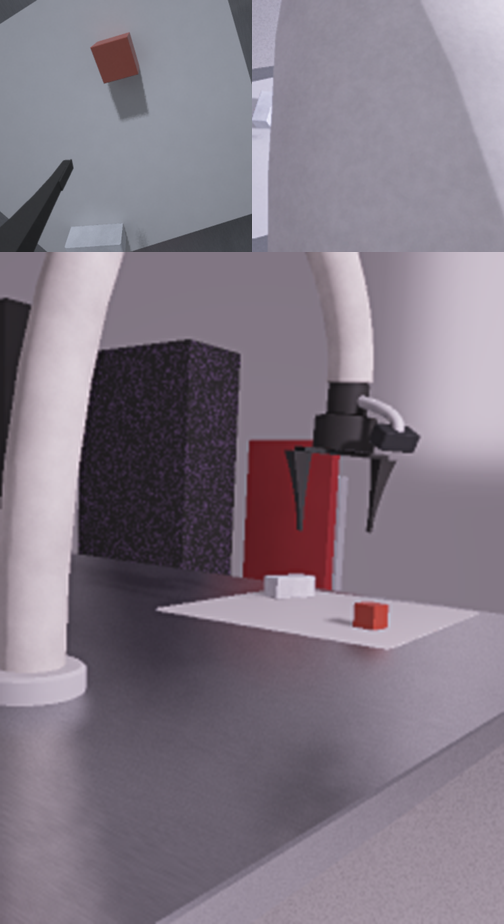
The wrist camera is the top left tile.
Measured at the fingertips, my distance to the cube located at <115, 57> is 10.5 centimetres.
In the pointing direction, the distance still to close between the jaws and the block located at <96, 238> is 10.5 centimetres.
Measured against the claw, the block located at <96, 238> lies left.
